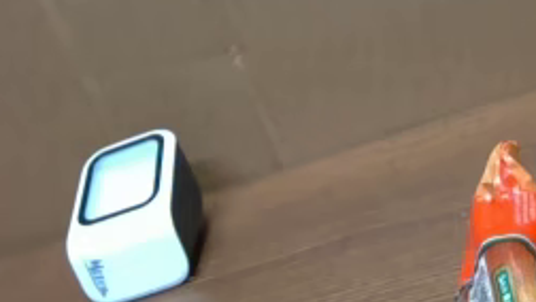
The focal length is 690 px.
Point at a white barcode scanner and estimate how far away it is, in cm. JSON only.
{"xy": [135, 224], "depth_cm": 52.5}
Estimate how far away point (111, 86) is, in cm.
65.6
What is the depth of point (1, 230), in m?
0.739
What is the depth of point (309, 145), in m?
0.666
